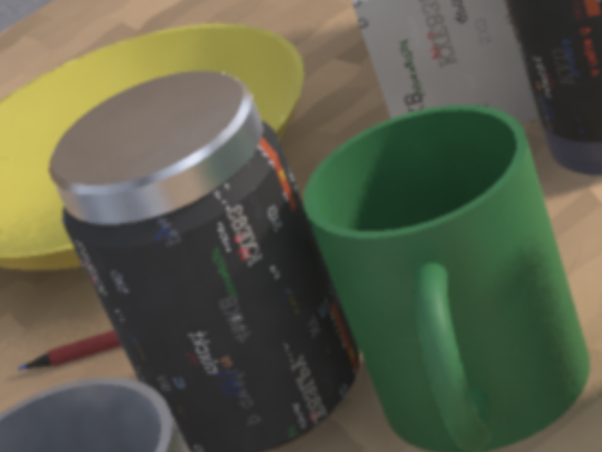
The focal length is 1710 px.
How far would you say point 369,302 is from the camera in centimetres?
51.9

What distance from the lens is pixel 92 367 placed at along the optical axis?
25.78 inches

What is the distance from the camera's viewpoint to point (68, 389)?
487 mm

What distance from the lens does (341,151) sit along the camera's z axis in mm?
549

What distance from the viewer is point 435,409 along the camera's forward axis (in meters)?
0.535

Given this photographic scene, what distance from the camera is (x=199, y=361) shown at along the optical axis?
0.549 metres
